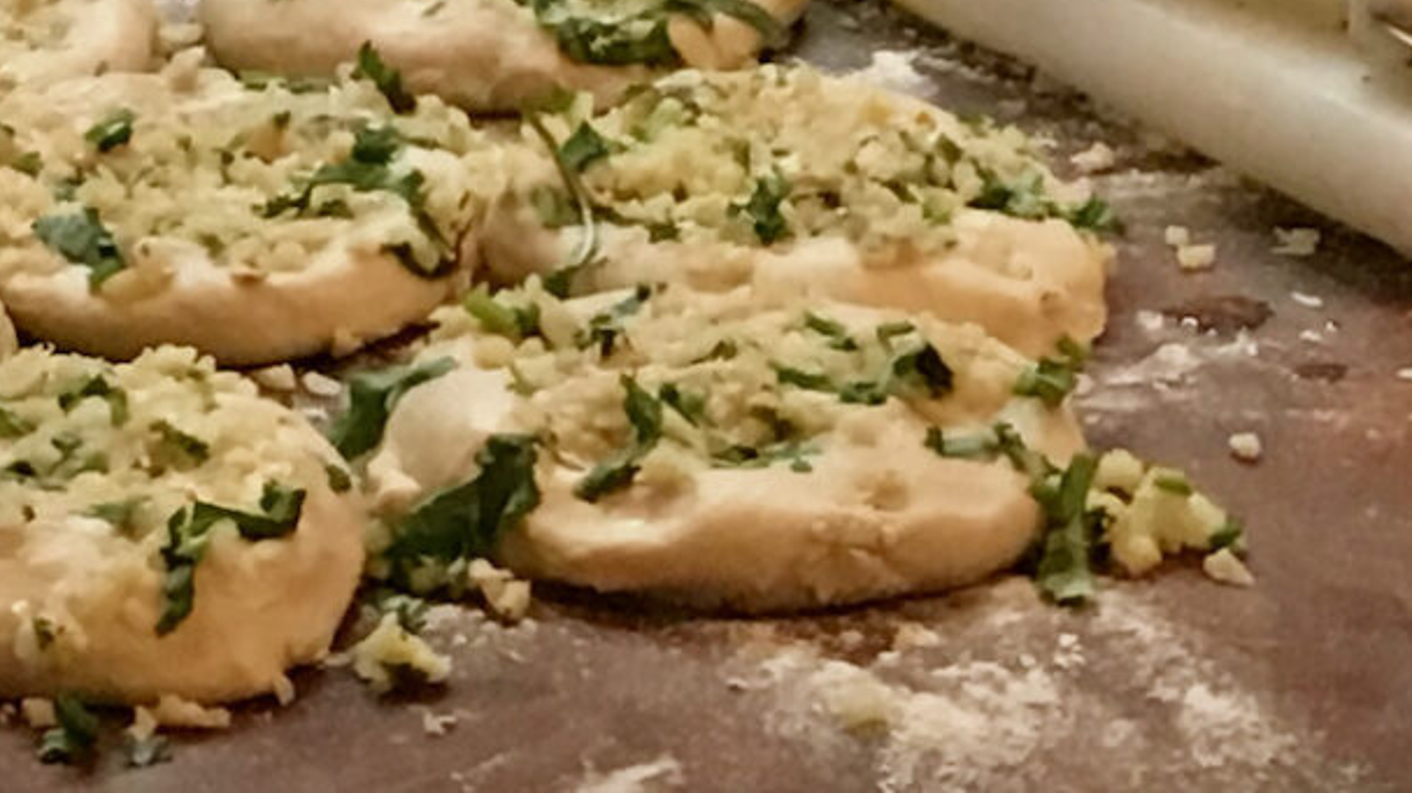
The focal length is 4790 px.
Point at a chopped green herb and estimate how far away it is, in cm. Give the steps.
Position in the image: (466, 510)
Edge pixels: (389, 575), (536, 452)
Apparent size = sqrt((536 - 389)**2 + (575 - 452)**2) = 192 px
Real size ~ 2.9 cm
Distance from the camera = focal length * real size / apparent size = 4790 * 2.9 / 192 = 72.3 cm
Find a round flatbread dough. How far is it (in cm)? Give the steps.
Position in the image: (712, 447)
Edge pixels: (343, 426), (1075, 447)
Apparent size = sqrt((1075 - 343)**2 + (447 - 426)**2) = 732 px
Real size ~ 11.2 cm
Distance from the camera = focal length * real size / apparent size = 4790 * 11.2 / 732 = 73.3 cm
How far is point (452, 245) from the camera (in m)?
0.807
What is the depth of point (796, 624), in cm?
72.0
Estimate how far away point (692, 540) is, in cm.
71.4
